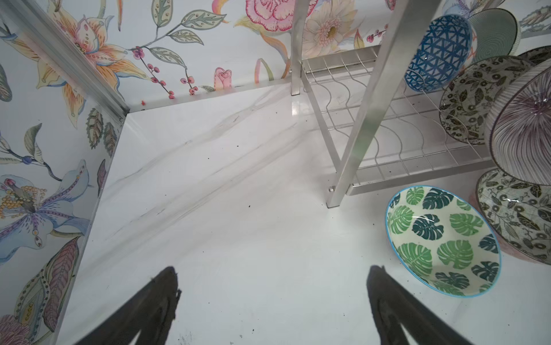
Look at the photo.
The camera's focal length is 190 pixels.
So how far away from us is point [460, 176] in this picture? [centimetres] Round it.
33 cm
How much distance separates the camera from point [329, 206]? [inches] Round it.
12 in
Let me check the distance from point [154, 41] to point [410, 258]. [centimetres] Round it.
59 cm
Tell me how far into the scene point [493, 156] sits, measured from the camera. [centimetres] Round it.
19 cm
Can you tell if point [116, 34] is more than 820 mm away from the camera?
no
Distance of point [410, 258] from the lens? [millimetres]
264 mm
